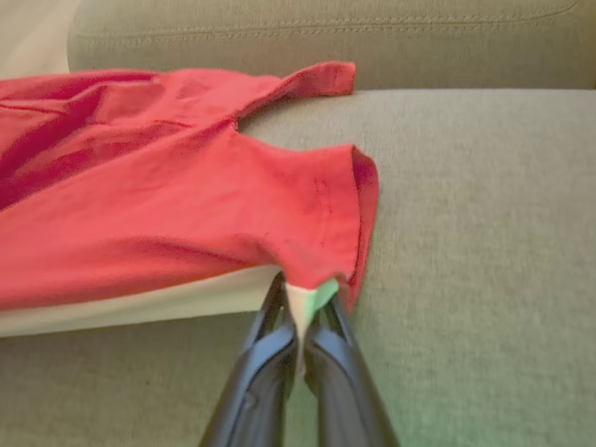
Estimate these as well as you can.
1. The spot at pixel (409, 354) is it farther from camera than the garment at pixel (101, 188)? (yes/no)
No.
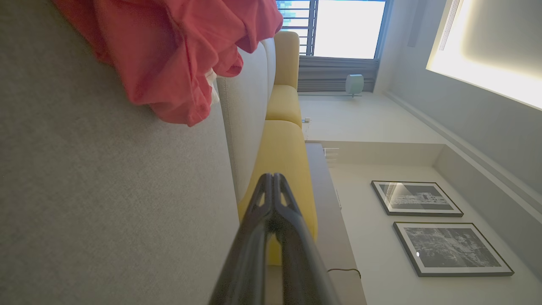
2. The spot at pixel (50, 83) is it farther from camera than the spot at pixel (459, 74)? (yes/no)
No.
